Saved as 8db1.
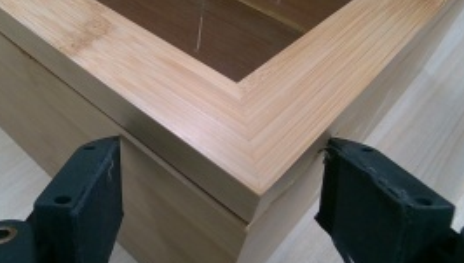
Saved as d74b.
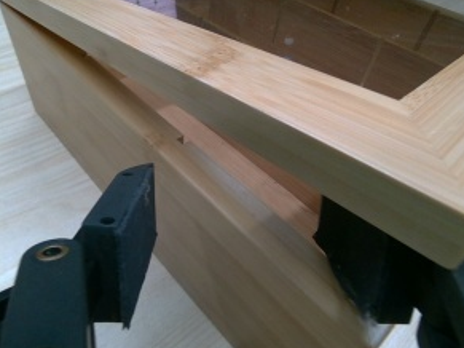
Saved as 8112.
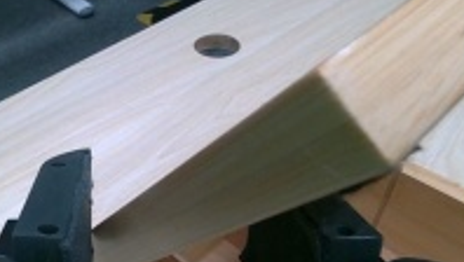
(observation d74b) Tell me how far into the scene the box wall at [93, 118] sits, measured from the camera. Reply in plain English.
Approximately 0.146 meters.

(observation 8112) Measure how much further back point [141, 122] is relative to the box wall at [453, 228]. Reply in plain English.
0.147 meters.

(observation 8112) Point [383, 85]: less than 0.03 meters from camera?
No.

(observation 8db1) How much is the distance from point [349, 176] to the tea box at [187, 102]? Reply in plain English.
Around 0.040 meters.

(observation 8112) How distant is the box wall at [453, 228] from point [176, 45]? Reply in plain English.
0.352 meters or so.

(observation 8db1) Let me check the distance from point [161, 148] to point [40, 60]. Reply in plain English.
Best guess: 0.040 meters.

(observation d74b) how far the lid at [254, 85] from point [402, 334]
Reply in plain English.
roughly 0.143 meters

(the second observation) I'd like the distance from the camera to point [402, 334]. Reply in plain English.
Its depth is about 0.158 meters.

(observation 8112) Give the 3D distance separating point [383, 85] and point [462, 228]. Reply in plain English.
Estimated: 0.290 meters.

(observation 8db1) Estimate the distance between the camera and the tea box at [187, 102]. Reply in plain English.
I'd say 0.089 meters.

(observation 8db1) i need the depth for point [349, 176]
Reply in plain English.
Depth: 0.086 meters.

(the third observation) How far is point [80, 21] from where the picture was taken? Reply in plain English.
That's 1.894 meters.

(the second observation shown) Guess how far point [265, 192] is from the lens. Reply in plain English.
It's about 0.200 meters away.

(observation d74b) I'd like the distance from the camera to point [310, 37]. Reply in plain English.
Maybe 0.225 meters.

